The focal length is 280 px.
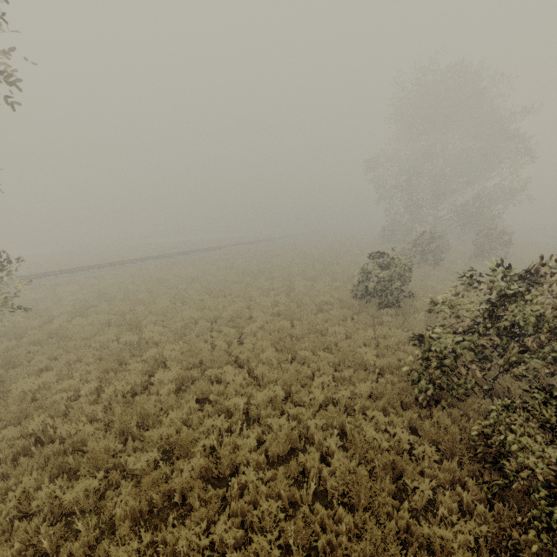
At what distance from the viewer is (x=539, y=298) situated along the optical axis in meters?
5.10

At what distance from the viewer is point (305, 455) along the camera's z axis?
226 inches

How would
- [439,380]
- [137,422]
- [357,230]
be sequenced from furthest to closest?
[357,230]
[137,422]
[439,380]

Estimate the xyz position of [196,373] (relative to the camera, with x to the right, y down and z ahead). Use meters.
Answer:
(-2.53, 2.93, 8.56)

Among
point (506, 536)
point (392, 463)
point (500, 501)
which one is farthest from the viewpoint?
point (392, 463)

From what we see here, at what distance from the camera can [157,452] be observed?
5.55 meters

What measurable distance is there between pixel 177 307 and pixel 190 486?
34.0 feet

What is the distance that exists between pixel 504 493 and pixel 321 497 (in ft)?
9.75

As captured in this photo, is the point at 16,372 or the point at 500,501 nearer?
the point at 500,501

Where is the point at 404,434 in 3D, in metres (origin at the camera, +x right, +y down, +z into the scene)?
(2.50, 3.11, 5.55)

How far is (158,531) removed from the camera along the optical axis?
4.45 m

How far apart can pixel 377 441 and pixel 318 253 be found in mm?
26415

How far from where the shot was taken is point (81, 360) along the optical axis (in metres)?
9.65

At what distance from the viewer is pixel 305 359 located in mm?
9172

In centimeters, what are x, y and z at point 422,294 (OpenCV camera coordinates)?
(796, 89, 1540)

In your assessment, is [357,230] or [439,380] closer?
[439,380]

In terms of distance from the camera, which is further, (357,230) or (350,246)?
(357,230)

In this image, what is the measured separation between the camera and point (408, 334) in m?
11.1

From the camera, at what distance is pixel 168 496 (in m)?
5.00

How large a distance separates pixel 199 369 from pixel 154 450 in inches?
134

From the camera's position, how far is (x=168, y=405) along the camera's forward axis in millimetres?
6984
